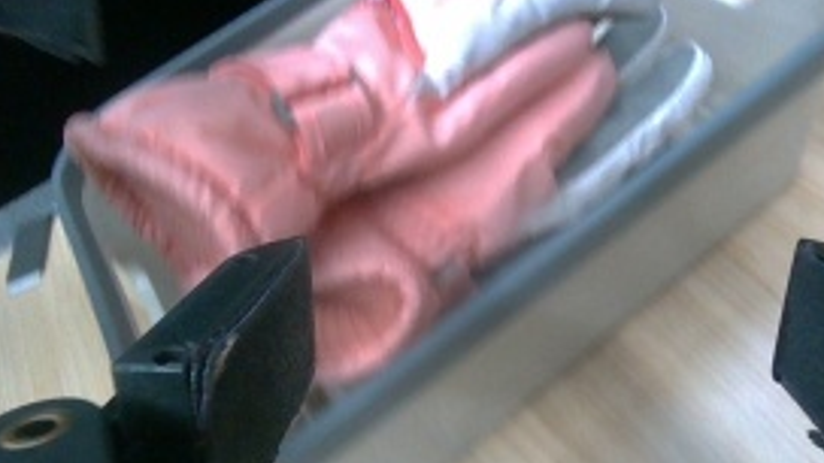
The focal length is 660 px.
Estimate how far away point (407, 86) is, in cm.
19.9
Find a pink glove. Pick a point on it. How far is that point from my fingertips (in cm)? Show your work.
Where the fingertips would meet: pixel (532, 289), depth ≈ 11.2 cm
Pink glove: pixel (219, 152), depth ≈ 17.1 cm
Forward = object depth - fingertip depth = 17.1 - 11.2 = 5.9 cm
Right of the fingertips ≈ -7.7 cm
Down from the fingertips ≈ -3.2 cm
Total distance = √(forward² + right² + down²) = √(5.9² + (-7.7)² + (-3.2)²) = 10.2 cm
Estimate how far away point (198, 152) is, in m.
0.17
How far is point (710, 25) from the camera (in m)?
0.28
